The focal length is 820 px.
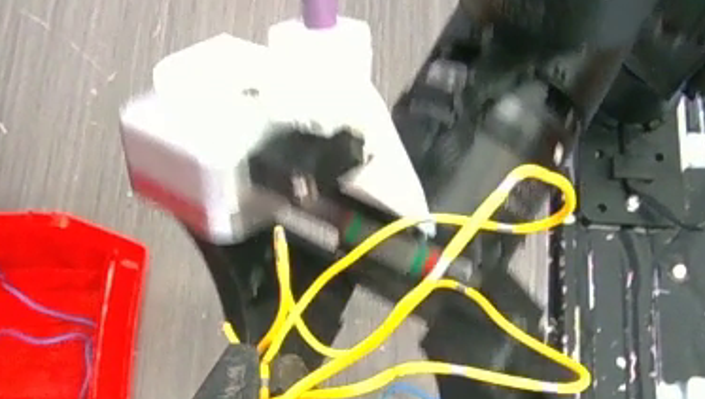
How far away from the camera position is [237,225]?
19.0 centimetres

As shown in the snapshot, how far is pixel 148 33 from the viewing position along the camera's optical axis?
615mm

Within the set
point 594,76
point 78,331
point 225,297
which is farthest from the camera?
point 78,331

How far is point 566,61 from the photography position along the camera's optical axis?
234 mm

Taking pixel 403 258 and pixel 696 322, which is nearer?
pixel 403 258

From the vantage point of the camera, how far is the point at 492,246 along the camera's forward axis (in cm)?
23.5

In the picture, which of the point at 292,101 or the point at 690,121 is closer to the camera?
the point at 292,101

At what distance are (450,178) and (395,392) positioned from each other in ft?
1.019

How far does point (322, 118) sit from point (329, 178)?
0.053 ft

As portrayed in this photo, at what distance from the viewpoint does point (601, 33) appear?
218mm

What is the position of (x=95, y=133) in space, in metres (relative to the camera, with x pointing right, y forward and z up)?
(-0.187, 0.582, 0.048)

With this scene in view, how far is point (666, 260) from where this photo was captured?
0.565 m

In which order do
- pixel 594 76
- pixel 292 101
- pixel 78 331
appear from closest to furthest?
1. pixel 292 101
2. pixel 594 76
3. pixel 78 331

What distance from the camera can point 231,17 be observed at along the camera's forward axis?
622mm

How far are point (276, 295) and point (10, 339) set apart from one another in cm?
31.8

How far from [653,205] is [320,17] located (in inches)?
17.51

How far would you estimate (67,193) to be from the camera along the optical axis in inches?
22.20

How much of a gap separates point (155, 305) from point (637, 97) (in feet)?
1.131

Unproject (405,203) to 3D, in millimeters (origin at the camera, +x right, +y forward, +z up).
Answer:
(14, 227, -1)

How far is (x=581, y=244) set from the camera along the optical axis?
22.41 inches

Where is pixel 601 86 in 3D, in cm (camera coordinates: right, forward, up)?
(7.4, 25.6, 3.3)

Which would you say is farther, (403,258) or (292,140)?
(403,258)

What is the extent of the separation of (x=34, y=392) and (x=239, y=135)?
40.2cm
